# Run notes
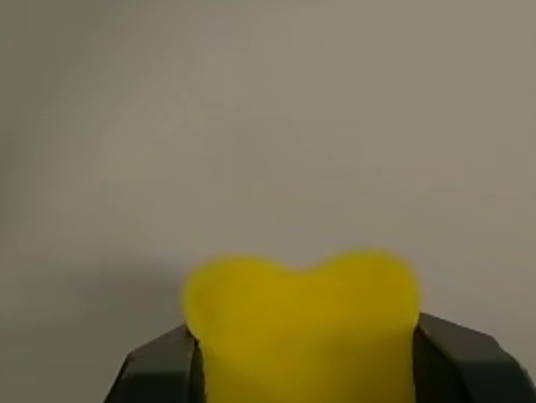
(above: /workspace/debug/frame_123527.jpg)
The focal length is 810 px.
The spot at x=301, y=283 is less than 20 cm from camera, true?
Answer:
yes
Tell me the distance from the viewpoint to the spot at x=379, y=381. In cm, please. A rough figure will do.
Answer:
9
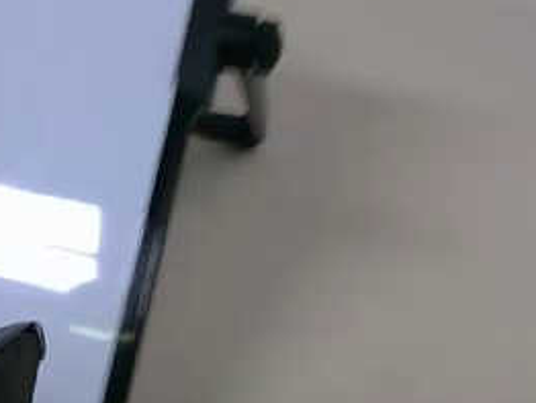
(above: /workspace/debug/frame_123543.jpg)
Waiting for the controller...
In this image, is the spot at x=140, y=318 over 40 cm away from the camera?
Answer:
no
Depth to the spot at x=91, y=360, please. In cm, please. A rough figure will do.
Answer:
18
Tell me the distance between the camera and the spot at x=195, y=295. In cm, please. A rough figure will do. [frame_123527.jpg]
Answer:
9
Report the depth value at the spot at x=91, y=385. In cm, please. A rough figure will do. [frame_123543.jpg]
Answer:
18
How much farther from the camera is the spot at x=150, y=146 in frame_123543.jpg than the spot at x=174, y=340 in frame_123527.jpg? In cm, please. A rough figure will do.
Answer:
10
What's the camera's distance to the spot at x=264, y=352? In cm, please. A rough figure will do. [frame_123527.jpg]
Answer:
9
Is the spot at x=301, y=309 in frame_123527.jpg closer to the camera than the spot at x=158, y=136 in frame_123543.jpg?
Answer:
yes
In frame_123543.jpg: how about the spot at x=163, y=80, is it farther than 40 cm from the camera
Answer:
no
